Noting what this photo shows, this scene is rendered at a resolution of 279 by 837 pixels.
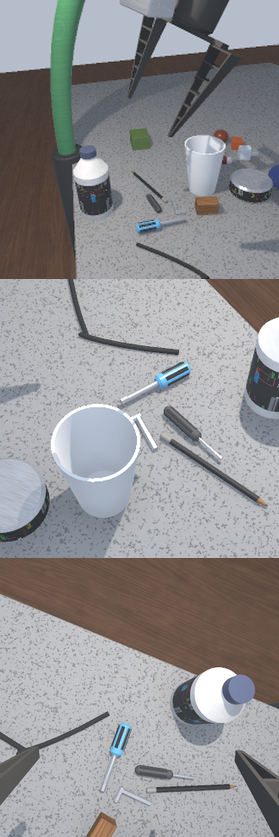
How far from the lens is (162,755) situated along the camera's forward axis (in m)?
0.378

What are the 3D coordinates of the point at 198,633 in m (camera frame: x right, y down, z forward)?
(0.270, -0.291, 1.127)

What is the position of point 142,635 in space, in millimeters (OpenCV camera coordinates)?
(12, -268, 1080)

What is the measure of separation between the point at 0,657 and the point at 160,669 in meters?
0.229

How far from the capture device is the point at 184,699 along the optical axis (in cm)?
32.5

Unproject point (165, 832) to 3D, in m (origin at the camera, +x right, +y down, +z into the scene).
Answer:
(0.038, 0.197, 0.365)

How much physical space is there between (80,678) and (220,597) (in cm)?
102.6

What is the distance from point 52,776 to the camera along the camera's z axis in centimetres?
34.9

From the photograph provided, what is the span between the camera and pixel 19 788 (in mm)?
341

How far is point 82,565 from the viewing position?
107.4 centimetres

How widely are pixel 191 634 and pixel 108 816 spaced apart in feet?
3.053

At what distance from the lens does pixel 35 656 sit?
0.366 metres

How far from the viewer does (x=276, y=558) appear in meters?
1.253

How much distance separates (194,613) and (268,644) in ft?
1.297

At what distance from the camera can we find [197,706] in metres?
0.290

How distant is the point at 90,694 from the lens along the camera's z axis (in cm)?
37.2
